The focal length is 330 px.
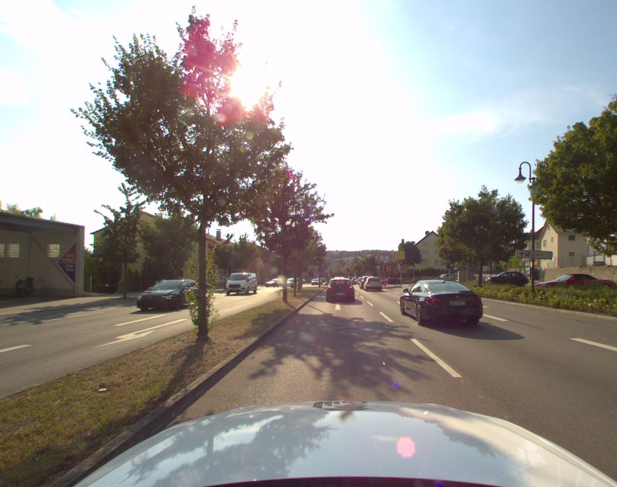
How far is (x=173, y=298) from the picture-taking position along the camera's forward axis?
54.4 feet

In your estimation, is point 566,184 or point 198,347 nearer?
point 198,347

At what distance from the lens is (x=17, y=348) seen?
7970mm

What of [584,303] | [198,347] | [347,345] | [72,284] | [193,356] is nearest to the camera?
[193,356]

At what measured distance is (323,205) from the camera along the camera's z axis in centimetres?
1891

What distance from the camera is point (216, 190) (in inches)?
258

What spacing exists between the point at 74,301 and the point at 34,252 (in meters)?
6.99

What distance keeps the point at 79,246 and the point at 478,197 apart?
30.5 metres

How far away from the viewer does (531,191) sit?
603 inches

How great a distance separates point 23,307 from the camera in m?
18.9

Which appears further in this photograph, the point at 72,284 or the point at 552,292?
the point at 72,284

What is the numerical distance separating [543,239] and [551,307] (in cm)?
6554

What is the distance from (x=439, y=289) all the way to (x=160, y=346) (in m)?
7.64

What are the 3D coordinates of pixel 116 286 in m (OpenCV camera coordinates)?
(-20.42, 4.75, 37.44)

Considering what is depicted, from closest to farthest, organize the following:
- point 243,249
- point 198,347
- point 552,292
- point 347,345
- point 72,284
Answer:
point 198,347, point 347,345, point 552,292, point 72,284, point 243,249

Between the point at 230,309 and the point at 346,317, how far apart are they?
21.0ft

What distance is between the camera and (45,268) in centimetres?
2651

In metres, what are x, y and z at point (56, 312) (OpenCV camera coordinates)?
(-11.84, 3.30, 16.64)

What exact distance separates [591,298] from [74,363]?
17057 mm

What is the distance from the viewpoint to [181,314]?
14.4m

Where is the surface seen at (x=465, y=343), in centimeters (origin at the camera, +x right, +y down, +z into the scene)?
(347, 219, 695)

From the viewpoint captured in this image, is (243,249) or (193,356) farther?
(243,249)

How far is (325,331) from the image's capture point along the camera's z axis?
922 cm
